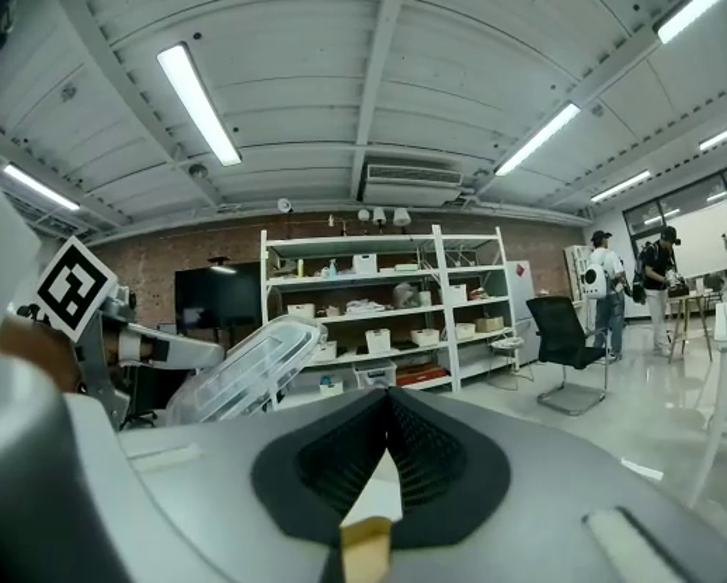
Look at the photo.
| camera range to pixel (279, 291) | 8.4 feet |
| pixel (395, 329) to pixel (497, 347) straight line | 4.0 feet |
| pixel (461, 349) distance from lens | 8.6 feet |
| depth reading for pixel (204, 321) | 7.0 feet |
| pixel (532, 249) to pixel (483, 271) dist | 5.2 feet |
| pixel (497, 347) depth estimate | 6.4 feet |
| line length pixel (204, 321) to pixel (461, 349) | 10.4 feet |
